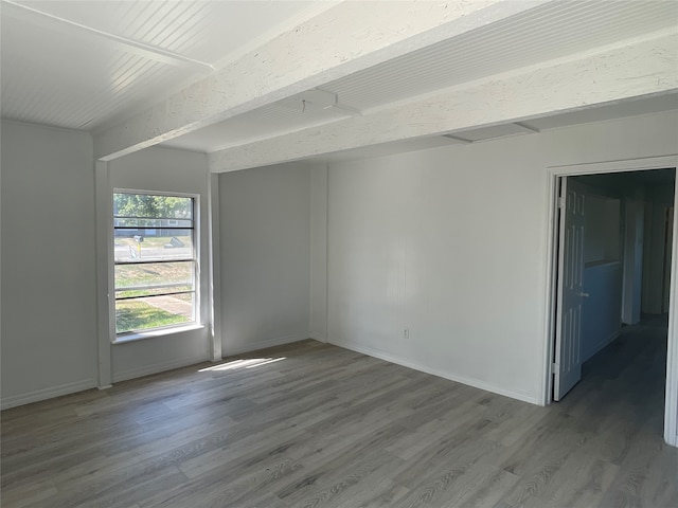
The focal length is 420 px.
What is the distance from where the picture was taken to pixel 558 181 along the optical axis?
381 cm

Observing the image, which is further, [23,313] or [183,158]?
[183,158]

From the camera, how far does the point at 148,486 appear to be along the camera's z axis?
8.66 feet

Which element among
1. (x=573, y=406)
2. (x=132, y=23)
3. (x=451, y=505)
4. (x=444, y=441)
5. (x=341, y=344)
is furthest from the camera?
(x=341, y=344)

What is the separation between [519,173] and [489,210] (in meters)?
0.45

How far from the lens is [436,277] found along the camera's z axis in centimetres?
467

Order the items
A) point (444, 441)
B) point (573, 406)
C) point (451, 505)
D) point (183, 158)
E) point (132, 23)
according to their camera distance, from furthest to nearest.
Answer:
point (183, 158) → point (573, 406) → point (444, 441) → point (451, 505) → point (132, 23)

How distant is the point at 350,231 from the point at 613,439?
3553 mm

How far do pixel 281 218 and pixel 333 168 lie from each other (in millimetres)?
992

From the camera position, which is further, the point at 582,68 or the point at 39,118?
the point at 39,118

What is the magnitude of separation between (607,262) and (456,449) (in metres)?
4.20

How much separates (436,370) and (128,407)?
10.3 ft

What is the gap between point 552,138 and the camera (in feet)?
12.3

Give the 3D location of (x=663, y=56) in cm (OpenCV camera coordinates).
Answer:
(149, -91, 192)

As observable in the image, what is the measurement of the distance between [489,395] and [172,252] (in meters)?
3.76

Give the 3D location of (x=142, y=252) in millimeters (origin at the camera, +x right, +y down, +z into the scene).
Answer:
(-2144, -17, 4562)

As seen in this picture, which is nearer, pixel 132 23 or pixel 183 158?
pixel 132 23

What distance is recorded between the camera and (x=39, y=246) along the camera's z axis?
3.82 metres

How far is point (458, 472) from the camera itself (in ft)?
9.27

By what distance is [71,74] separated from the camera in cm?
251

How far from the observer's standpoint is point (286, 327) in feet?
19.5

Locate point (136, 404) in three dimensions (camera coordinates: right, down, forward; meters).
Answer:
(-1.86, 1.39, 3.84)

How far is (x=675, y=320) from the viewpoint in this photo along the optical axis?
3.12 metres
